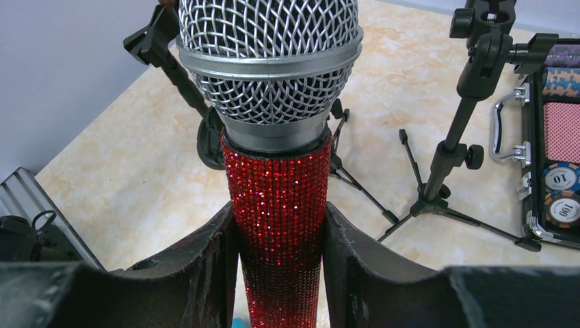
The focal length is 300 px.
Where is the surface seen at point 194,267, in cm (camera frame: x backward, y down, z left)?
(-7.2, 2.5, 2.3)

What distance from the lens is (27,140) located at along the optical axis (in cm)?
61.5

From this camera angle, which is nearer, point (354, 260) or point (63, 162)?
point (354, 260)

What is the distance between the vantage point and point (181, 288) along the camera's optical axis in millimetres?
61

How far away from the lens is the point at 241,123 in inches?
3.34

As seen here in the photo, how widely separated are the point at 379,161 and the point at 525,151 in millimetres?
174

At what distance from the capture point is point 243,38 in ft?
0.226

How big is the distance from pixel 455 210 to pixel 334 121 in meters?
0.221

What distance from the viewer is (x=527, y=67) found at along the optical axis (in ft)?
0.545

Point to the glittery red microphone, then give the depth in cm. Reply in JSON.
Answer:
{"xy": [277, 192], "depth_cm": 9.7}

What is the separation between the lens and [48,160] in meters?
0.661

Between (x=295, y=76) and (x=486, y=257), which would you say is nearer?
(x=295, y=76)

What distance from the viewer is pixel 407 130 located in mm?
447

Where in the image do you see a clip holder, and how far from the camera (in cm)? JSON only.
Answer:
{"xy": [472, 83], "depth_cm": 17.9}

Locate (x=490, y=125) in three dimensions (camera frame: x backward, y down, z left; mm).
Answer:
(-417, -58, -286)

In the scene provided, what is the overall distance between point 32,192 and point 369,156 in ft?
2.133

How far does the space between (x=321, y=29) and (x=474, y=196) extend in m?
0.389

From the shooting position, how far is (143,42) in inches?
12.77

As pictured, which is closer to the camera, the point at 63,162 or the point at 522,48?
the point at 522,48
